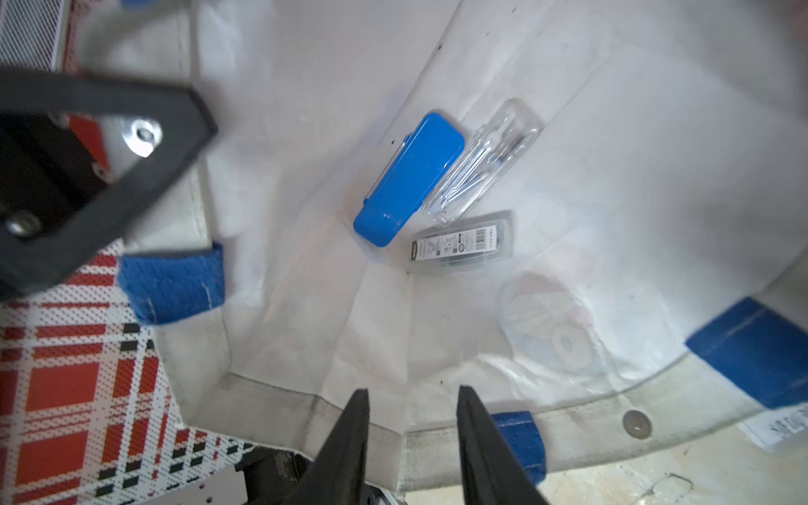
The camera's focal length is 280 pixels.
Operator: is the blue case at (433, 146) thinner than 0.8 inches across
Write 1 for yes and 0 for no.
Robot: 0
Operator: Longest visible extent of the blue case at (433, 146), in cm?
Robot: 14.0 centimetres
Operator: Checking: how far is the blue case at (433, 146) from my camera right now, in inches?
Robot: 10.4 inches
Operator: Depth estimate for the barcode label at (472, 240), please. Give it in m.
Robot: 0.283 metres
